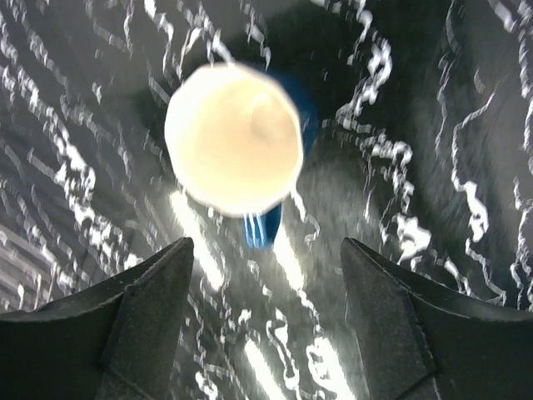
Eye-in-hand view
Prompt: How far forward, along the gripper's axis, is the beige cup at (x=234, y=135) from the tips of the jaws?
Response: approx. 7.3 centimetres

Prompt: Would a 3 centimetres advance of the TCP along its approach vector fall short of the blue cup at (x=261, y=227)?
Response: yes

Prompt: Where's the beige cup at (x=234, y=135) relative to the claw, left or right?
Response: left

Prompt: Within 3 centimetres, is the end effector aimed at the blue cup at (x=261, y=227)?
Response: no

